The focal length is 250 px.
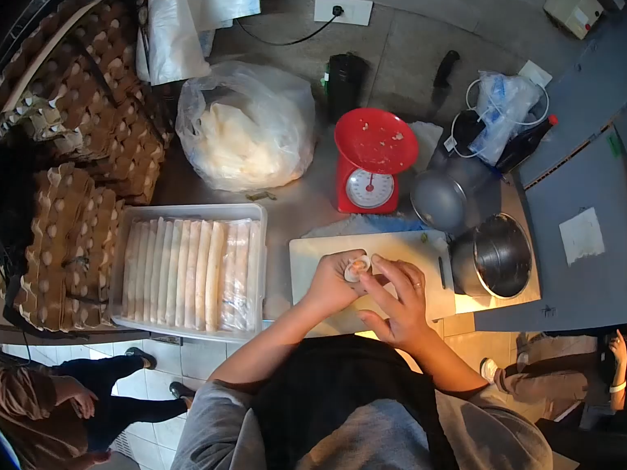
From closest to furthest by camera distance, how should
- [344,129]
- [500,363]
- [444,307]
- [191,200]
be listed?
[344,129], [444,307], [191,200], [500,363]

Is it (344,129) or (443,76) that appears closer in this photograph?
(344,129)

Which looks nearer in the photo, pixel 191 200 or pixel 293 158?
pixel 293 158

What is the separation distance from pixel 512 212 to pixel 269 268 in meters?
0.734

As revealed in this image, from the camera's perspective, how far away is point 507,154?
580mm

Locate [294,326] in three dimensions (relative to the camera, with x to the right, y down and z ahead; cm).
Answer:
(-2.5, 12.1, 31.4)

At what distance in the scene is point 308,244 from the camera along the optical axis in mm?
533

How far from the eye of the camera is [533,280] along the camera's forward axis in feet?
1.740

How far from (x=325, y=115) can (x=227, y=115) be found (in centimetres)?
27.9

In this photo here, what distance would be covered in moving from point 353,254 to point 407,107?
0.581m

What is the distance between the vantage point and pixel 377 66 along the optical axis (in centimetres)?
52.7

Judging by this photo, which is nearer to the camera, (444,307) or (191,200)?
(444,307)

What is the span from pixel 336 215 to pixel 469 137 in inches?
18.16

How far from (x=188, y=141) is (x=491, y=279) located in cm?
82.3

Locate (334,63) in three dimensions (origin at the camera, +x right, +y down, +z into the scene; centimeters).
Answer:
(4.3, -41.2, 49.4)

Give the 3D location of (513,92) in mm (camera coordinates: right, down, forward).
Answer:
(499, -374, 403)

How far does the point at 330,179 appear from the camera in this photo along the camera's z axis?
0.613 metres

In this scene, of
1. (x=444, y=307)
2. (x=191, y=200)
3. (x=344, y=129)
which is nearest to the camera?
(x=344, y=129)

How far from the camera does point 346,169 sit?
20.46 inches

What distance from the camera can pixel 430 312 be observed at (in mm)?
510

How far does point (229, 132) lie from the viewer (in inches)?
20.72

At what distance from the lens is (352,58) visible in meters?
0.483

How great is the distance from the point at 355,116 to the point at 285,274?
375 millimetres
